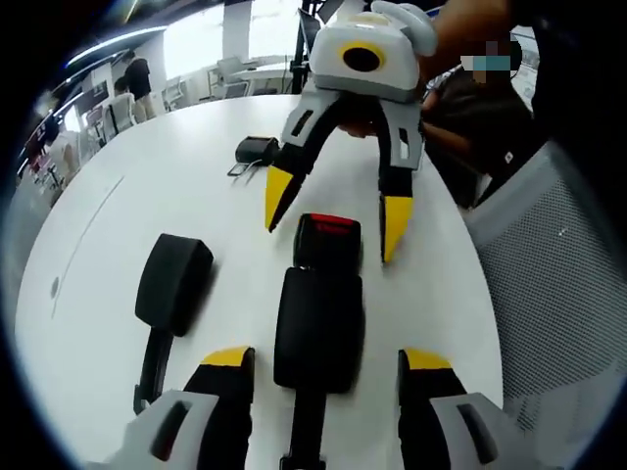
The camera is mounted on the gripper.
How far from the camera would you say the spot at pixel column 158, row 232 is? Reply in plain English. Measured from the camera, the spot at pixel column 158, row 232 is 6.7 in away.
Camera distance of the spot at pixel column 414, row 316? Reply in plain English. Relative to the camera, the spot at pixel column 414, row 316 sits at a depth of 5.8 in.
What's the distance to the spot at pixel column 302, row 82 from the camera position? Reply in plain English. From the lens, the spot at pixel column 302, row 82 is about 26.2 in away.
Of the two, the spot at pixel column 273, row 135 and the spot at pixel column 200, row 92, which is closest to the camera? Reply in plain English. When the spot at pixel column 273, row 135 and the spot at pixel column 200, row 92 are compared by distance to the camera, the closer is the spot at pixel column 273, row 135.
Which sits further from the lens, the spot at pixel column 422, row 256 or the spot at pixel column 205, row 96? Reply in plain English. For the spot at pixel column 205, row 96 versus the spot at pixel column 422, row 256, the deeper object is the spot at pixel column 205, row 96.
distance from the spot at pixel column 158, row 232 to the spot at pixel column 200, row 92? Reply in plain English. The estimated distance from the spot at pixel column 200, row 92 to the spot at pixel column 158, row 232 is 186.4 in.
